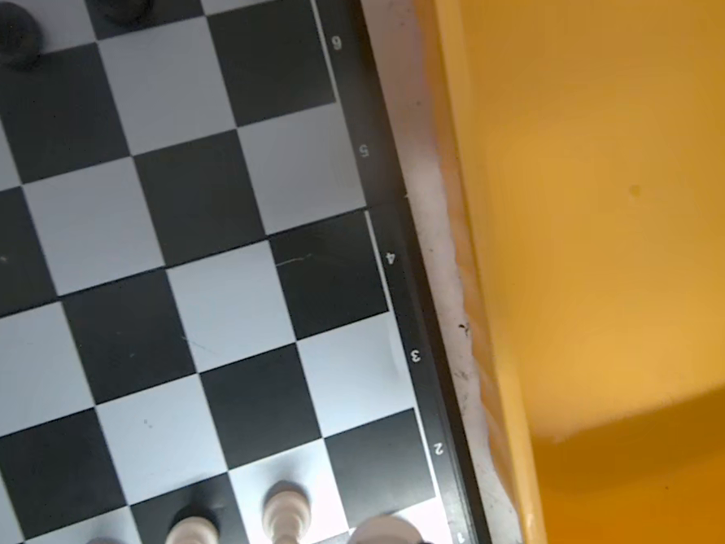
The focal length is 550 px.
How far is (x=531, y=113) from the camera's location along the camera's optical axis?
0.191m

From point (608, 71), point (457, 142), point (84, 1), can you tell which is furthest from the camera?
point (608, 71)

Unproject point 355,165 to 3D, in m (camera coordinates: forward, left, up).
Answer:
(0.176, 0.002, 0.032)

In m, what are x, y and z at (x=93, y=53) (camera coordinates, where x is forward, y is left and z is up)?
(0.164, 0.078, 0.059)

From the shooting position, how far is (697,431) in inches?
8.39

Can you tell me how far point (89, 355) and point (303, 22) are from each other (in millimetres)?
115

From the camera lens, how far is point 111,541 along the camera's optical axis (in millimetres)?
179

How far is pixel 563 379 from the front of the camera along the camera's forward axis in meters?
0.203

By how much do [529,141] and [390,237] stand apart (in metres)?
0.061

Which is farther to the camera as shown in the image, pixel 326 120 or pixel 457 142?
pixel 326 120

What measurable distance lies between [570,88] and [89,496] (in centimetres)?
20.4

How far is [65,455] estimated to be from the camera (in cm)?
17.5

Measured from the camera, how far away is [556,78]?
19.1 cm

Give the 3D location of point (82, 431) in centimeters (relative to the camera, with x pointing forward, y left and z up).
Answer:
(17.5, 8.6, -4.6)

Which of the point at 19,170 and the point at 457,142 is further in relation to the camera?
the point at 19,170

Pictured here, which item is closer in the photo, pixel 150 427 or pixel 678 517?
pixel 150 427

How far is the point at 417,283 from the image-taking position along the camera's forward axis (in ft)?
0.597

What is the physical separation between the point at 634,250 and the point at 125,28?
185 mm

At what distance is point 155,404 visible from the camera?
17.6 cm

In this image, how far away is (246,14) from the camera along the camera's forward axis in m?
0.168

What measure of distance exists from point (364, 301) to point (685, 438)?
142mm

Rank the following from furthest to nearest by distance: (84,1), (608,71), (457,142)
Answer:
(608,71)
(84,1)
(457,142)

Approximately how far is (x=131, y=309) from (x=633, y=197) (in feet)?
0.581
